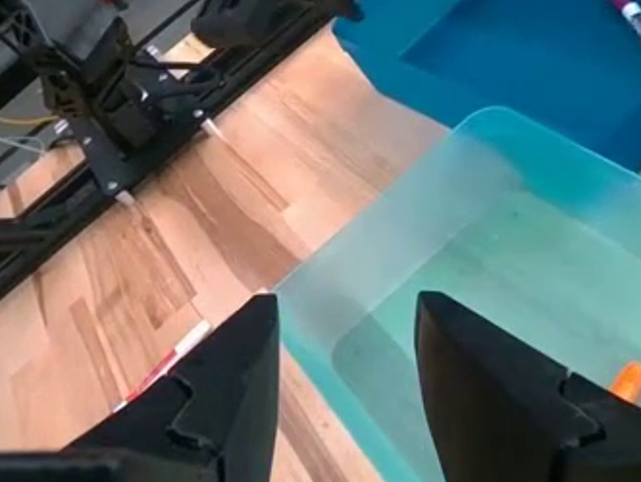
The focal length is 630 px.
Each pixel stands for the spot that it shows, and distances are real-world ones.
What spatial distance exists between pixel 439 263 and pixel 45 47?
35.7 cm

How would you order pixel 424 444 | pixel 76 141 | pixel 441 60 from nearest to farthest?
pixel 424 444 → pixel 441 60 → pixel 76 141

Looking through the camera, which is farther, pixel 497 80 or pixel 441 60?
pixel 441 60

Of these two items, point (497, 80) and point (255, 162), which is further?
point (255, 162)

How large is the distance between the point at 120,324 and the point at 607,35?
0.428 m

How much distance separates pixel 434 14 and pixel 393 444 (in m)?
0.367

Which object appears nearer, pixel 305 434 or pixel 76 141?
pixel 305 434

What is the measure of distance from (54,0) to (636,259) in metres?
0.465

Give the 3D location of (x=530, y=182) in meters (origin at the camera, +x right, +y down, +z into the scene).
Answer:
(0.132, -0.037, 0.397)

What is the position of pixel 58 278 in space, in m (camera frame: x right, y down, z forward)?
(-0.243, 0.035, 0.570)

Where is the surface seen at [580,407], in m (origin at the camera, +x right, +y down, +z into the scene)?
(0.027, 0.018, 0.068)

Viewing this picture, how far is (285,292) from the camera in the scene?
36.1 cm

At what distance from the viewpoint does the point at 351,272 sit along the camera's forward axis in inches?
14.96

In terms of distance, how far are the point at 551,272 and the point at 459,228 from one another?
0.215 feet

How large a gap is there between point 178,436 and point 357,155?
17.34 inches

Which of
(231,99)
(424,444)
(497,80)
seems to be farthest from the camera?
(231,99)

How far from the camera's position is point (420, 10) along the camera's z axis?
531 mm

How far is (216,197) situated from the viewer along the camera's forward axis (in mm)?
536

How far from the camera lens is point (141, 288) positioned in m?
0.513

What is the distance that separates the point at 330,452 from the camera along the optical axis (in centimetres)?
36.2

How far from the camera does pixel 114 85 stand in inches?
21.84

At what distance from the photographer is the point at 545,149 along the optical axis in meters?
0.354

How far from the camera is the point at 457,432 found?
87 mm
